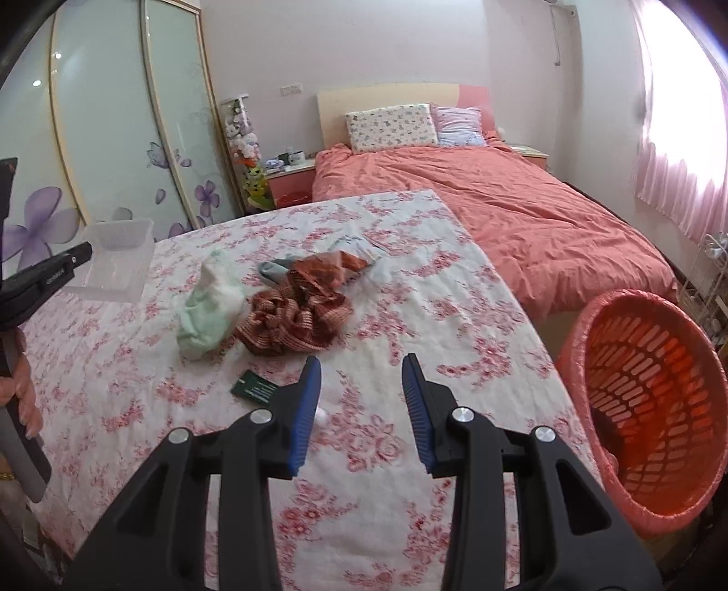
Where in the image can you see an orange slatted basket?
(655, 396)

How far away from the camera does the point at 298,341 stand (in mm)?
197

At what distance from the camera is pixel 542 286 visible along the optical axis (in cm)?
60.0

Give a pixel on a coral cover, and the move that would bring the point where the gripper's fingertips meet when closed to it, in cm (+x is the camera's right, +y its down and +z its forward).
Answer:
[523, 214], offset (62.2, -35.7, 78.8)

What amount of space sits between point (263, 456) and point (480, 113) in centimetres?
261.0

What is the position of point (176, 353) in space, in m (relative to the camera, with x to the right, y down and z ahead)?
(-0.182, 0.055, 0.227)

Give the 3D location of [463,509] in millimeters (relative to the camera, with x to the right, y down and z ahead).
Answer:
(22, 46, 45)

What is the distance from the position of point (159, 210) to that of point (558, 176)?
3.59 m

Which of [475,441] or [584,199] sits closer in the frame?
[475,441]

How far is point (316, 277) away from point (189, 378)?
144mm

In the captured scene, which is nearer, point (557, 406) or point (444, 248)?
point (557, 406)

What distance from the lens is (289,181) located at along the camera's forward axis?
195.0 centimetres

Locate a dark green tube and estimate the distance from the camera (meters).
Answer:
[254, 391], 0.187 meters

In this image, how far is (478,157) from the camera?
157.8 centimetres

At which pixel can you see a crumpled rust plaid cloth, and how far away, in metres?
[295,314], 0.210 metres

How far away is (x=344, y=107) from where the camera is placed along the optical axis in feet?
6.08

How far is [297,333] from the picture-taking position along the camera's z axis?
0.649 feet

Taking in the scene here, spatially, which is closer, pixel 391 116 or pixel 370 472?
pixel 370 472

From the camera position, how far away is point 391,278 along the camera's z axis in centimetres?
27.5

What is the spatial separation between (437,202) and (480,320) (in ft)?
0.83

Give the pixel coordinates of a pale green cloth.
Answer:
[209,309]

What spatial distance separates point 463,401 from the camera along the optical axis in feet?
0.55
